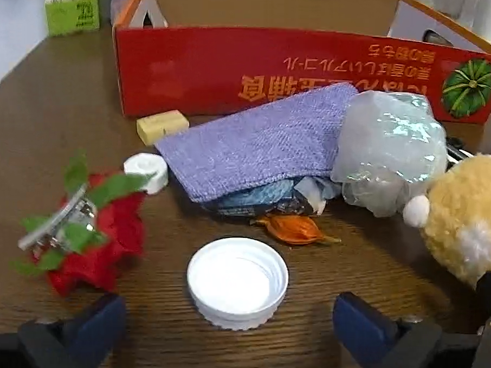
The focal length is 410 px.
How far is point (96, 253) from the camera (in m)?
0.152
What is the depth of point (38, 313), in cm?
16.4
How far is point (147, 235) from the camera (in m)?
0.206
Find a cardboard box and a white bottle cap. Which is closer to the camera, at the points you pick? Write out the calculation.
Cardboard box: pixel (211, 47), depth ≈ 26.3 cm
White bottle cap: pixel (235, 277), depth ≈ 16.5 cm
Comparison: 16.5 < 26.3
Answer: white bottle cap
